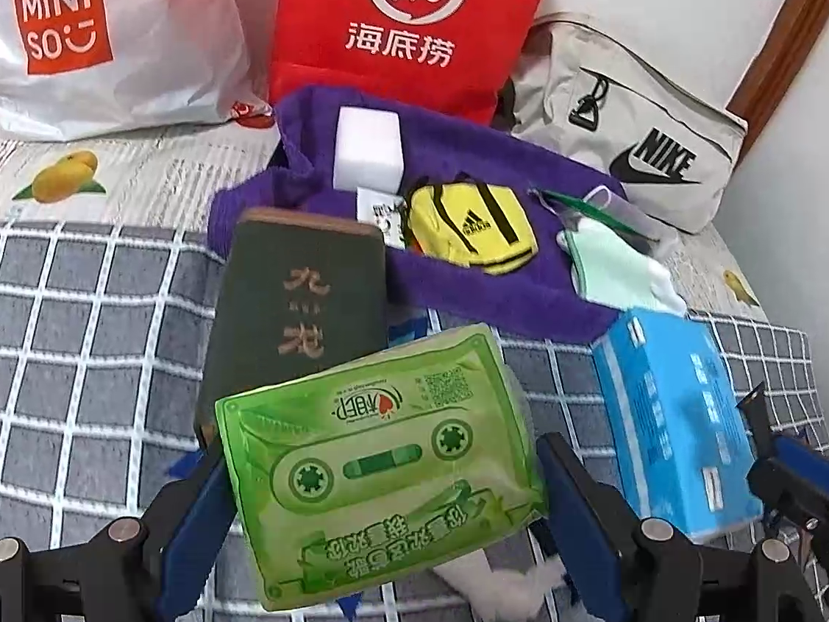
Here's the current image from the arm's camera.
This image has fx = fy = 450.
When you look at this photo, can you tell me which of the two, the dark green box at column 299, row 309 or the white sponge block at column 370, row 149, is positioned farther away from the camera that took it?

white sponge block

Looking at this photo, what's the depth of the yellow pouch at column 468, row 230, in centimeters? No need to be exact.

32

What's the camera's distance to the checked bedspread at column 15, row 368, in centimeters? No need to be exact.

19

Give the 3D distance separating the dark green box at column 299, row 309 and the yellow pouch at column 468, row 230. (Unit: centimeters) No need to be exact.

17

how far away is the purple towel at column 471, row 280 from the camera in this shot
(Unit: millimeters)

271

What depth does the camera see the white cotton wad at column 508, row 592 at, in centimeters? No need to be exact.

18

